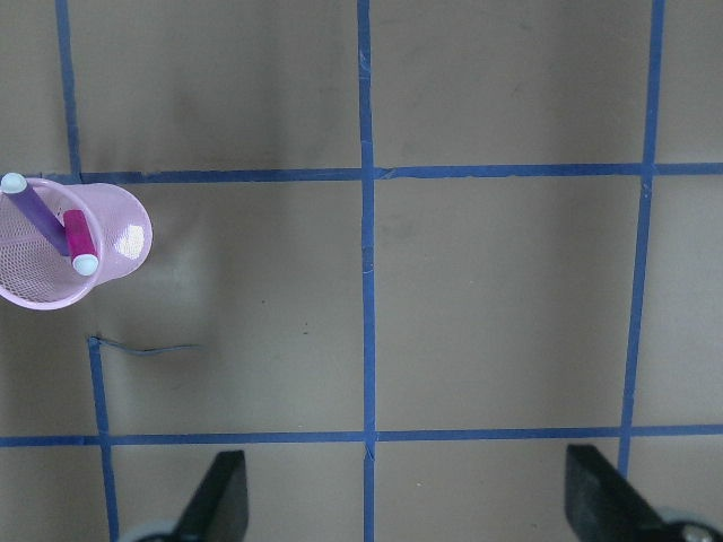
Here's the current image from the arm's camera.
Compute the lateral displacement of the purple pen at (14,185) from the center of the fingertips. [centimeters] 23.5 to the left
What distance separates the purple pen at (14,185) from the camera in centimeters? 33.2
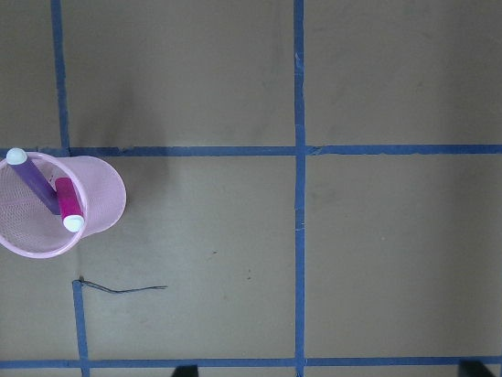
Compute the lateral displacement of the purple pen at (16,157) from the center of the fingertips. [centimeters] 23.2 to the left
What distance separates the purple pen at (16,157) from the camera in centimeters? 33.5
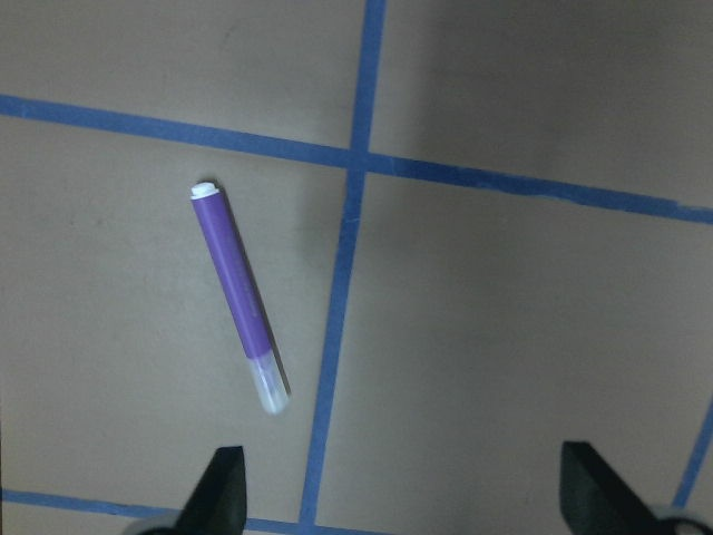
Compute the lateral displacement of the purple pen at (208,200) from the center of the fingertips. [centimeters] 9.1 to the left
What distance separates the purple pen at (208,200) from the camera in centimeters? 26.6
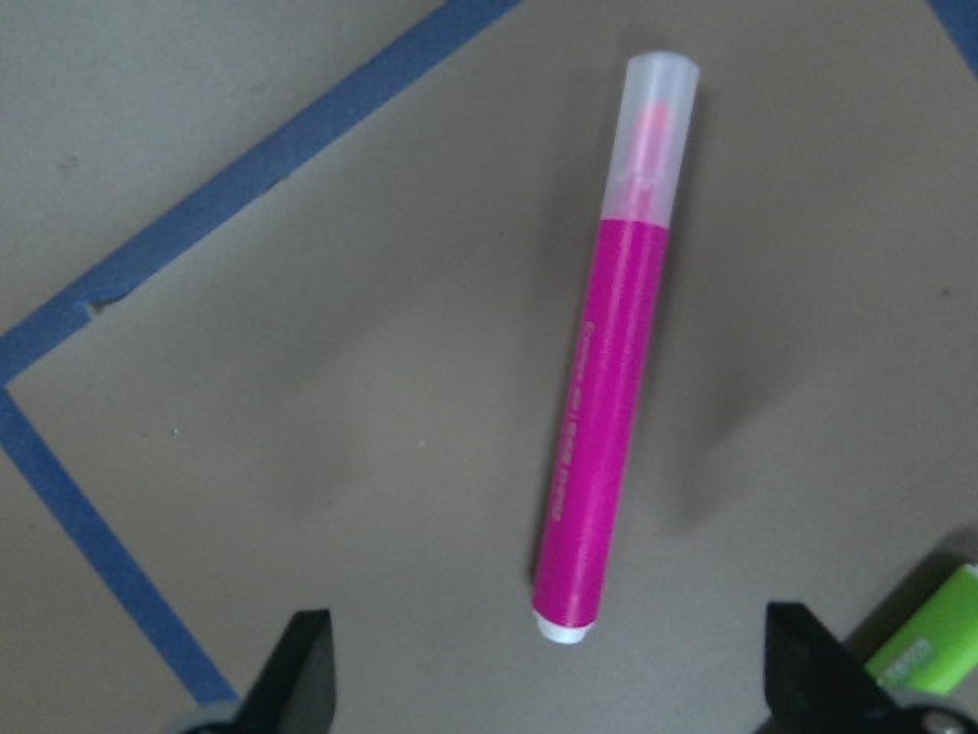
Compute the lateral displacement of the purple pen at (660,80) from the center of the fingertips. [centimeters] 2.5 to the right
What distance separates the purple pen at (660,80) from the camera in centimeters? 15.5
